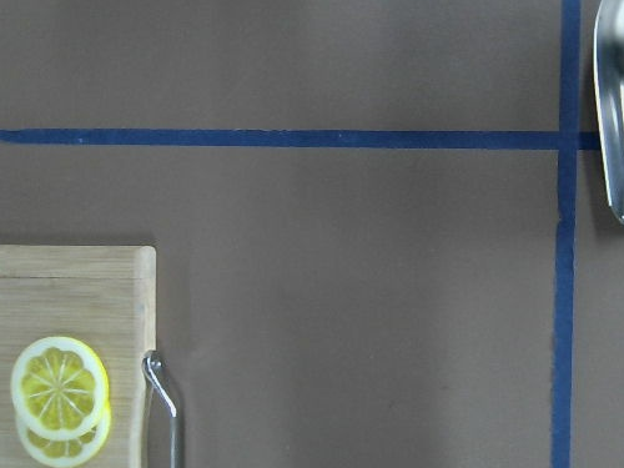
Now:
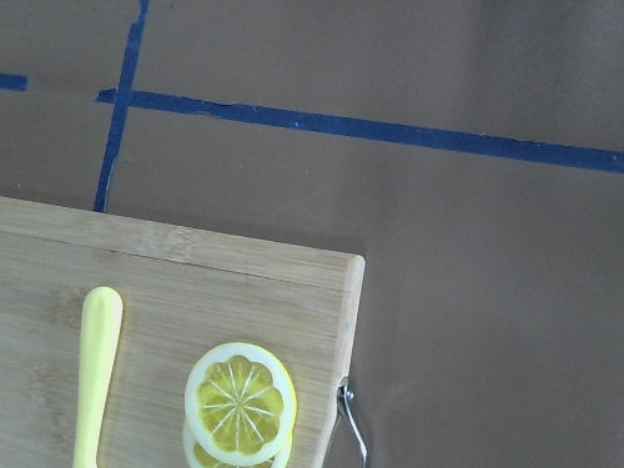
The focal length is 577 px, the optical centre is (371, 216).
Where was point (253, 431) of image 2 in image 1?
[74, 409]
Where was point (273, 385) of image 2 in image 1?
[85, 367]
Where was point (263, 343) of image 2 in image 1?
[73, 334]
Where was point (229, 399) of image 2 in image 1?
[49, 386]
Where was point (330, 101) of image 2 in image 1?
[106, 116]
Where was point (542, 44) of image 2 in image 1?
[273, 47]
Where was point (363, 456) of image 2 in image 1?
[173, 413]
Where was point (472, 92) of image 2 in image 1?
[223, 95]
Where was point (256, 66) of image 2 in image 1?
[38, 93]
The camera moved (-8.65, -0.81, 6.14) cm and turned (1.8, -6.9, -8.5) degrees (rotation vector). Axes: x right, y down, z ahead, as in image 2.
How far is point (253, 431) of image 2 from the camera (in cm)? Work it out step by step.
In image 1: (74, 409)
Lens distortion: small
Without the rotation = (74, 409) rotated by (-1.8, 6.9, 8.5) degrees = (130, 379)
Disparity in x = 130 - 253 = -123 px
Pixels from centre = 130 - 371 = -241 px
Depth = (focal length * move right - pixels from centre * move ahead) / disparity = (577 * (-8.65) - (-241) * 6.14) / (-123) = (-4991.05 - (-1479.74)) / (-123) = -3511.31 / (-123) = 28.5 cm
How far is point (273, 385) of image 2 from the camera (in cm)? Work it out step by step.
In image 1: (85, 367)
Lens distortion: small
Without the rotation = (85, 367) rotated by (-1.8, 6.9, 8.5) degrees = (146, 341)
Disparity in x = 146 - 273 = -127 px
Pixels from centre = 146 - 371 = -225 px
Depth = (focal length * move right - pixels from centre * move ahead) / disparity = (577 * (-8.65) - (-225) * 6.14) / (-127) = (-4991.05 - (-1381.5)) / (-127) = -3609.55 / (-127) = 28.4 cm
